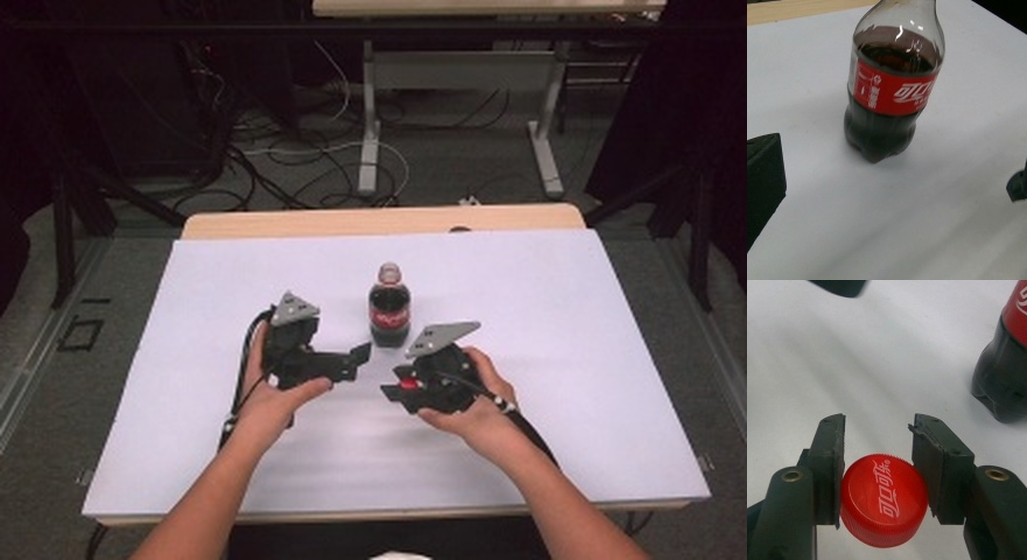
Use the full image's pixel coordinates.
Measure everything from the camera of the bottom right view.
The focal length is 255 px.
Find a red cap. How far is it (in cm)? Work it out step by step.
Pixel: (884, 499)
Endpoints: (842, 499), (927, 502)
Apparent size = √((927 − 842)² + (502 − 499)²) = 85 px
Actual size ≈ 2.7 cm
Distance from the camera = focal length × actual size / apparent size = 255 × 2.7 / 85 = 8.1 cm
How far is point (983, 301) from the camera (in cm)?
24.8
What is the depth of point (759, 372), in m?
0.220
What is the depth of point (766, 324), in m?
0.252
